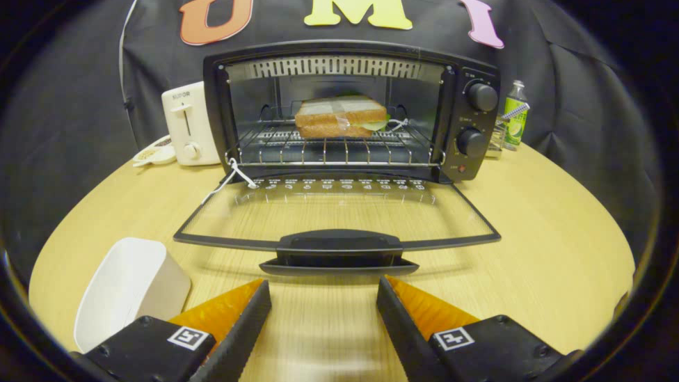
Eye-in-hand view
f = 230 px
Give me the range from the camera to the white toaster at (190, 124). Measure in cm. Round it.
29
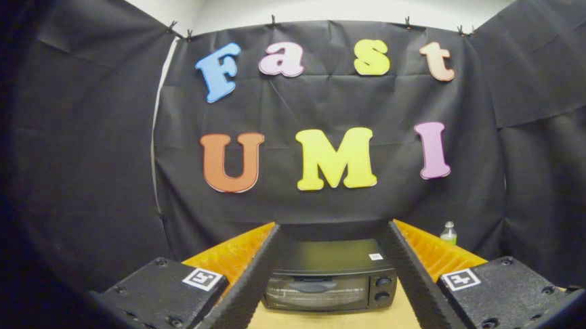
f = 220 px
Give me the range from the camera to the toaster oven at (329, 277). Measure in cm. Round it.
44
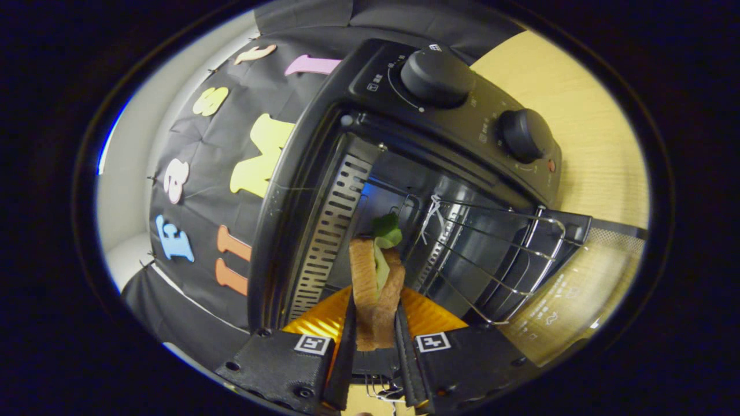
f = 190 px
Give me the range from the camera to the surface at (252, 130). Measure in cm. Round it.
58
